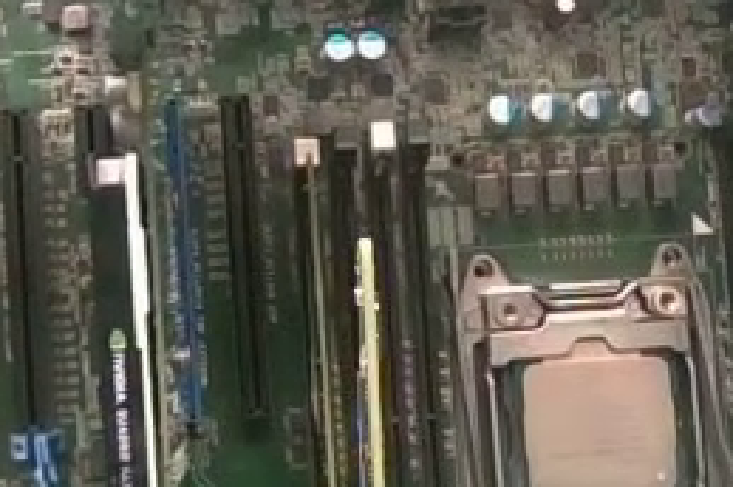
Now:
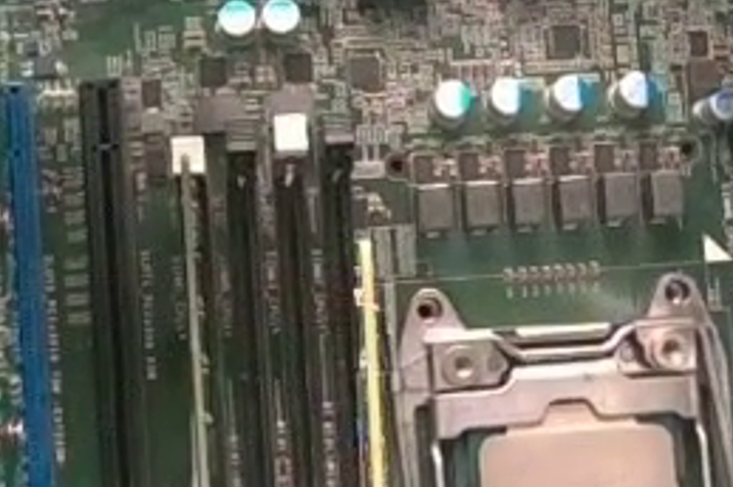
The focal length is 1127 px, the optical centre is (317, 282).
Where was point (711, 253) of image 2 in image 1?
[698, 227]
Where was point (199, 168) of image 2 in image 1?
[317, 162]
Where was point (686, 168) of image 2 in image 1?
[679, 162]
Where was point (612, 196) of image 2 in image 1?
[622, 184]
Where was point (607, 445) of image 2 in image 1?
[618, 372]
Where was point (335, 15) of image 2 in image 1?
[411, 45]
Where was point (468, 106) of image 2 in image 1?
[513, 114]
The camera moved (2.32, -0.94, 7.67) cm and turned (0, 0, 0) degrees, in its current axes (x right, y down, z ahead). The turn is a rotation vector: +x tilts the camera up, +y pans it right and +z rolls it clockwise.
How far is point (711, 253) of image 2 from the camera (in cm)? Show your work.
In image 1: (698, 227)
Lens distortion: small
Corrected for the turn = (698, 227) rotated by (0, 0, 0) degrees = (698, 227)
Disparity in y = 227 - 253 = -26 px
Pixels from centre = 227 - 282 = -55 px
Depth = (focal length * move down - pixels from centre * move ahead) / disparity = (1127 * (-0.94) - (-55) * 7.67) / (-26) = (-1059.38 - (-421.85)) / (-26) = -637.53 / (-26) = 24.5 cm
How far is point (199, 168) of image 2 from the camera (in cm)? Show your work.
In image 1: (317, 162)
Lens distortion: small
Corrected for the turn = (317, 162) rotated by (0, 0, 0) degrees = (317, 162)
Disparity in x = 317 - 199 = 118 px
Pixels from centre = 317 - 317 = 0 px
Depth = (focal length * move right - pixels from centre * move ahead) / disparity = (1127 * 2.32 - 0 * 7.67) / 118 = (2614.64 - 0) / 118 = 2614.64 / 118 = 22.2 cm
